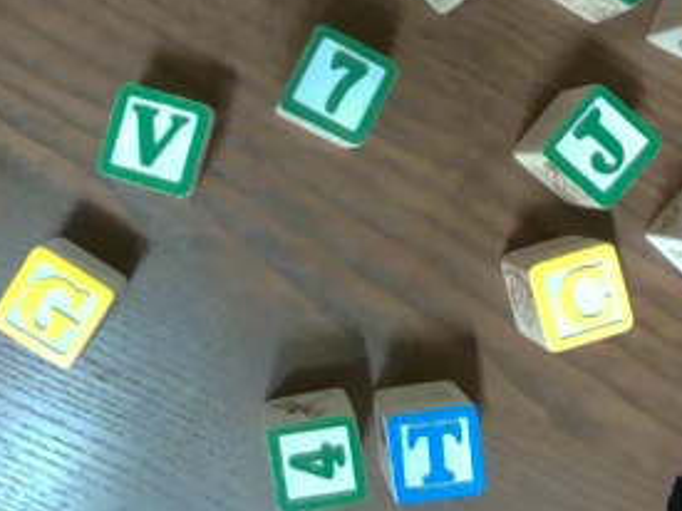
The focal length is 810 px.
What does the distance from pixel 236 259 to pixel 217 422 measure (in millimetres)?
60

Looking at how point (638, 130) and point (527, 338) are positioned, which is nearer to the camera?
point (638, 130)

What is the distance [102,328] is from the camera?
0.931 feet

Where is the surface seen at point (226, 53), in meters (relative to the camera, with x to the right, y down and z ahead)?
(-0.040, -0.071, 0.278)

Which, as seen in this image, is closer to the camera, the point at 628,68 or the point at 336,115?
the point at 336,115

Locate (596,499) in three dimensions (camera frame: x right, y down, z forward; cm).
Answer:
(9.4, 9.0, 31.2)

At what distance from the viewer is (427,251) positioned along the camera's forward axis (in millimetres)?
294

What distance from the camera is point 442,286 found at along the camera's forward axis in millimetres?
296

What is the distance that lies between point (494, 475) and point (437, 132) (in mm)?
127

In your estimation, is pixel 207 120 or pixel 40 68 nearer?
pixel 207 120

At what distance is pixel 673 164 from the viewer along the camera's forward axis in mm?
301

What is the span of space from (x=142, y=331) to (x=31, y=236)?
0.052 meters

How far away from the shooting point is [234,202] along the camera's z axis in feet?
0.932

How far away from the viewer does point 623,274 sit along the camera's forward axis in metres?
0.304

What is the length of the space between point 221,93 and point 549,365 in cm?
15.4

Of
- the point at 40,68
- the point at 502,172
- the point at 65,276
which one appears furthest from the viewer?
the point at 502,172

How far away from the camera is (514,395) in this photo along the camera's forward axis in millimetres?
304

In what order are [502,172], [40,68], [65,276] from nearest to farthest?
[65,276] → [40,68] → [502,172]

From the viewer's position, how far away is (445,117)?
289 millimetres

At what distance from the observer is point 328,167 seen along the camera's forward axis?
28.7cm

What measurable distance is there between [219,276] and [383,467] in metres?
0.092

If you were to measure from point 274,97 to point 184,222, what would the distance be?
0.177ft

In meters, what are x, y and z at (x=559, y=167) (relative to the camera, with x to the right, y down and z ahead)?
(0.070, -0.029, 0.267)
